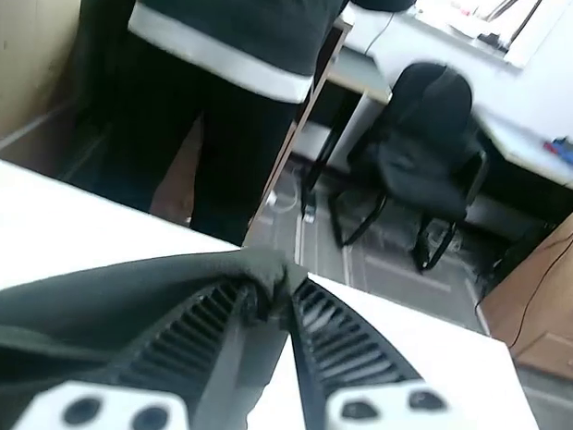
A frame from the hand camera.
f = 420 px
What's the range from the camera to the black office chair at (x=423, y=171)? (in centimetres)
176.9 centimetres
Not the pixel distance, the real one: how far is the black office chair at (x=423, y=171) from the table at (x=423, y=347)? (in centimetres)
132.0 centimetres
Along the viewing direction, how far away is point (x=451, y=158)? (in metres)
1.772 metres
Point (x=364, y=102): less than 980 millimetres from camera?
no
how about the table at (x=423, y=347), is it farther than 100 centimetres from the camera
no
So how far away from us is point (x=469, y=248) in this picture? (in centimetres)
218.9 centimetres
